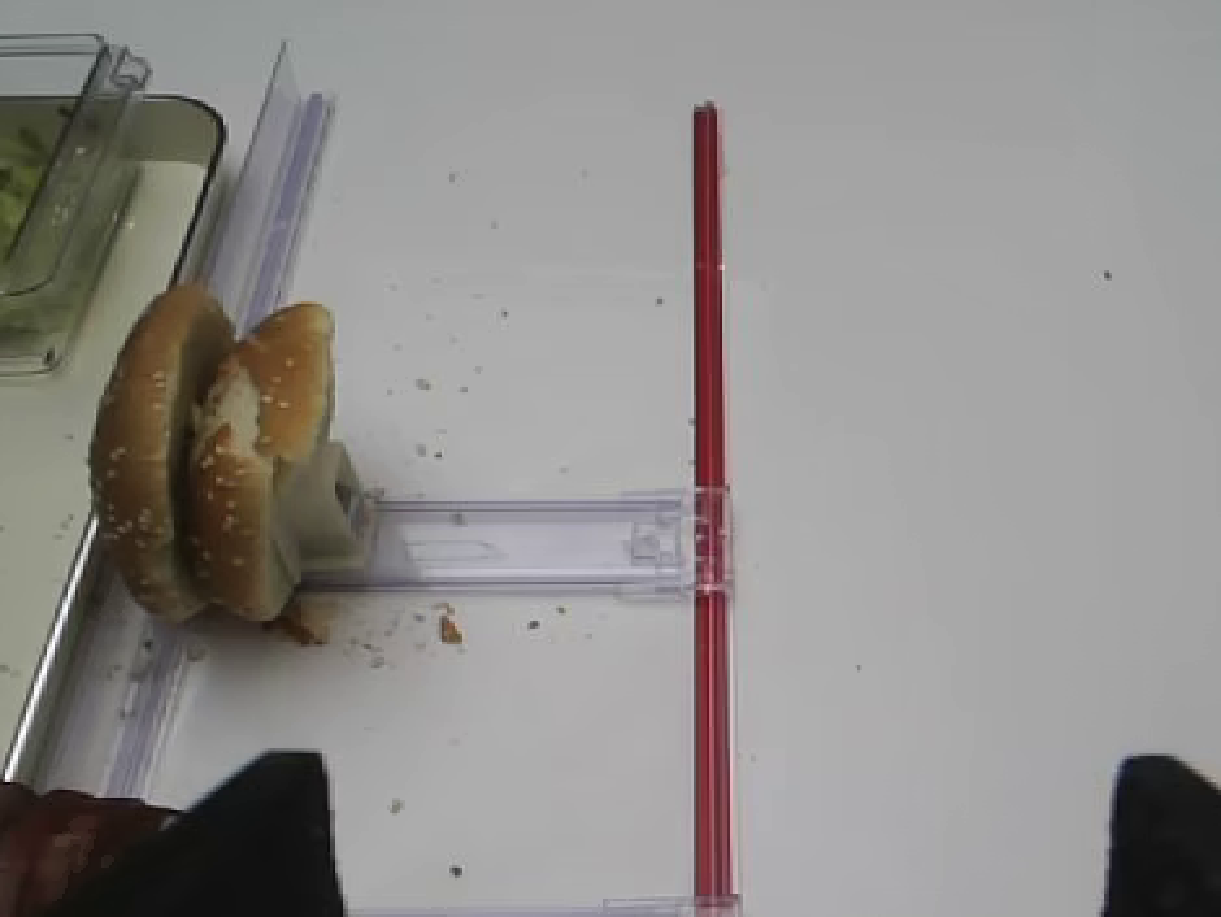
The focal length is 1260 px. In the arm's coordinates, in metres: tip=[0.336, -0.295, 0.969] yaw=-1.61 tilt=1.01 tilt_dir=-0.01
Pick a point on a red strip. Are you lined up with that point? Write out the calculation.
Red strip: pixel (713, 788)
Where the gripper would land if lowered straight down: below the image
Error right in the image ≈ -0.009 m
Error up in the image ≈ 0.104 m
Image right, in the arm's axes = (cos(yaw), sin(yaw)) = (cos(-1.61), sin(-1.61)) = (-0.039, -0.999)
Image up, in the arm's axes = (-sin(yaw), cos(yaw)) = (0.999, -0.039)
Move = error right · image right + error up · image up = -0.009 · (-0.039, -0.999) + 0.104 · (0.999, -0.039) = (0.104, 0.005) m
Target = tip + move = (0.336, -0.295) + (0.104, 0.005) = (0.440, -0.290) m
Distance to move = √(0.104² + 0.005²) = 0.104 m
Lined up (within 0.02 m)? 0.104 ≥ 0.02, so no
